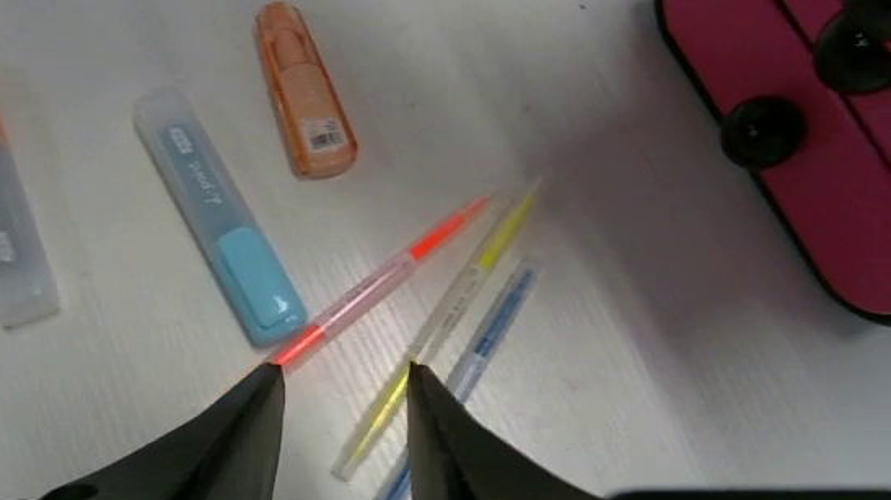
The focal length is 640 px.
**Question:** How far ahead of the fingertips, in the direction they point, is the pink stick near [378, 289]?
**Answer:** 9.0 cm

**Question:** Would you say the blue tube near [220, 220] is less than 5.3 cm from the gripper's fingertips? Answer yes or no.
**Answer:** no

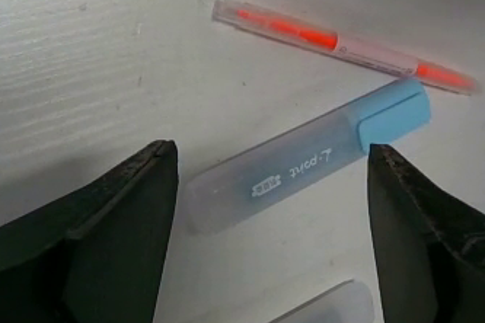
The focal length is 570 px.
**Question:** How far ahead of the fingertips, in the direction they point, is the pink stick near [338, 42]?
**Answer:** 8.5 cm

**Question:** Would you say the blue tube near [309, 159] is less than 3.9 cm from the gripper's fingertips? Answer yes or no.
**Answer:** no

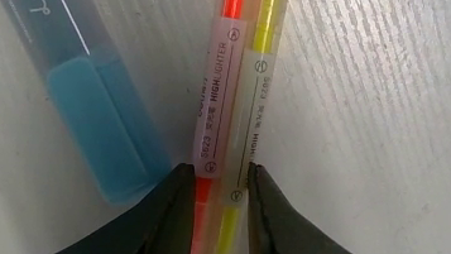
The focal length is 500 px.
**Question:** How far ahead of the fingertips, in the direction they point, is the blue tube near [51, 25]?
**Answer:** 2.5 cm

